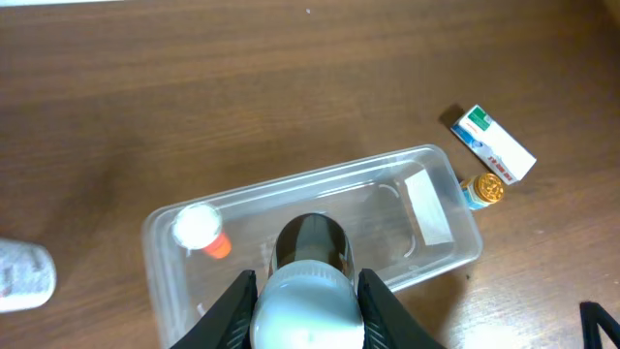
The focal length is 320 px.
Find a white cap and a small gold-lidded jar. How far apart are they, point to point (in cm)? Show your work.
White cap: at (306, 318), depth ~ 7.6 cm
Small gold-lidded jar: at (482, 187), depth ~ 41.0 cm
Difference across the image ~ 22.8 cm
Depth difference = 41.0 - 7.6 = 33.4 cm
Total distance = sqrt(difference across the image**2 + depth difference**2) = sqrt(22.8**2 + 33.4**2) = 40.4 cm
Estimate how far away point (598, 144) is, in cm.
54.9
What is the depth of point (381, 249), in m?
0.412
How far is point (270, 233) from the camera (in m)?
0.390
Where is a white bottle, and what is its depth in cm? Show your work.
Position in the image: (26, 263)
Edge pixels: (28, 243), (28, 308)
Size in pixels = 308 - 243 = 65 px
Physical size ~ 6.2 cm
Depth = focal length * physical size / size in pixels = 320 * 6.2 / 65 = 30.5 cm
